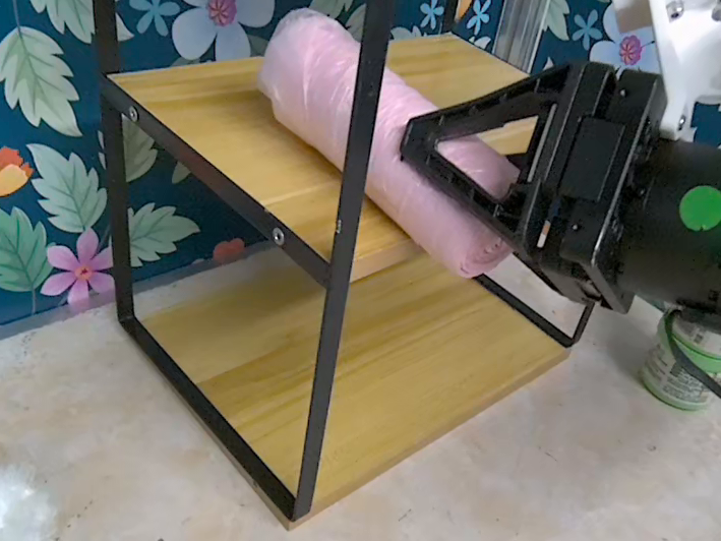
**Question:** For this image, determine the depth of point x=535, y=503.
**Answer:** Approx. 43.5 centimeters

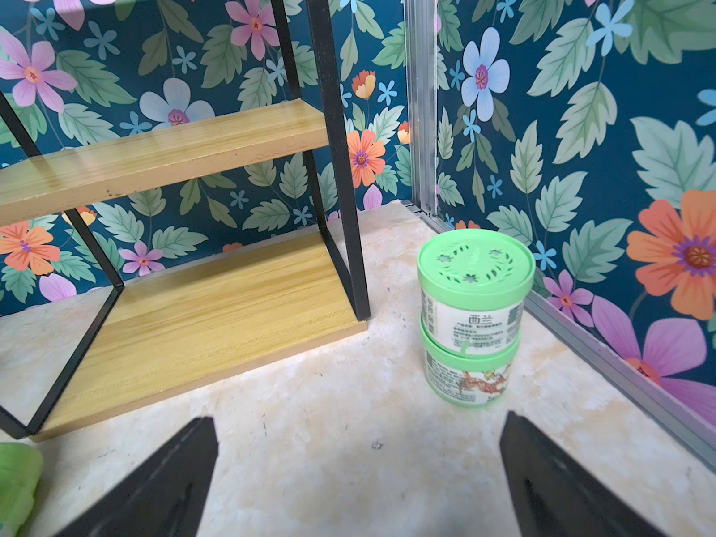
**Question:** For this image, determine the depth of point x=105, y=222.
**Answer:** Approx. 42.8 centimeters

